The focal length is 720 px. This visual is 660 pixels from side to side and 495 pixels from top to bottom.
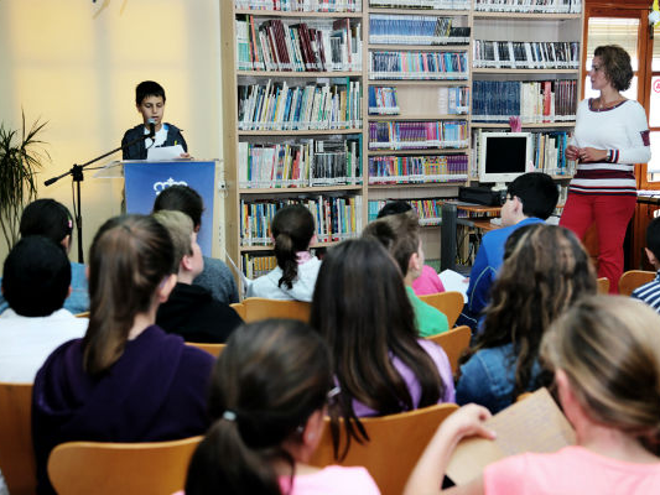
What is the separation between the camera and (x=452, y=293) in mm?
2706

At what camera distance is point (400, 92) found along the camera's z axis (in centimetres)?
567

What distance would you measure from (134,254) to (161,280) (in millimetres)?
101

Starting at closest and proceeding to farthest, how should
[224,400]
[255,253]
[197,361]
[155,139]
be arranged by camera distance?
[224,400], [197,361], [155,139], [255,253]

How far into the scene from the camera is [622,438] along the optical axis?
3.51 ft

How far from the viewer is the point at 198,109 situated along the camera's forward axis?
5483 millimetres

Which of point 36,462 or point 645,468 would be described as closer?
point 645,468

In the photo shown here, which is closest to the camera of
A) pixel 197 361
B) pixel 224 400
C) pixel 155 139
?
pixel 224 400

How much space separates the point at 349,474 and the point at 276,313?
165cm

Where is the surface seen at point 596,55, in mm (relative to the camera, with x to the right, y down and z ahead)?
(1601, -1158, 4371)

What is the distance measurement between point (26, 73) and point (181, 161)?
5.88ft

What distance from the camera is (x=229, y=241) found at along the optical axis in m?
5.52

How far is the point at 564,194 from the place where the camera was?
598 cm

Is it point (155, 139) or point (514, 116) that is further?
point (514, 116)

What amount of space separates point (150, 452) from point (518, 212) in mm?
2585

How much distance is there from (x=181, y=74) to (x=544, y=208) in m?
3.10

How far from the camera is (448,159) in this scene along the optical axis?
5.68 m

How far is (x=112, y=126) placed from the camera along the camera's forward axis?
17.4 feet

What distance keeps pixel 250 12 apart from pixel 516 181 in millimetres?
2477

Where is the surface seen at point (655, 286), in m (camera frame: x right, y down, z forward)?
(1.04, 0.13, 2.33)

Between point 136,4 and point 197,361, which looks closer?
point 197,361

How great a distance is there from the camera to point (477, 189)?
5.30 m

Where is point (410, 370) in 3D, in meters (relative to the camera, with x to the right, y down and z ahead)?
(0.18, 0.27, 1.61)
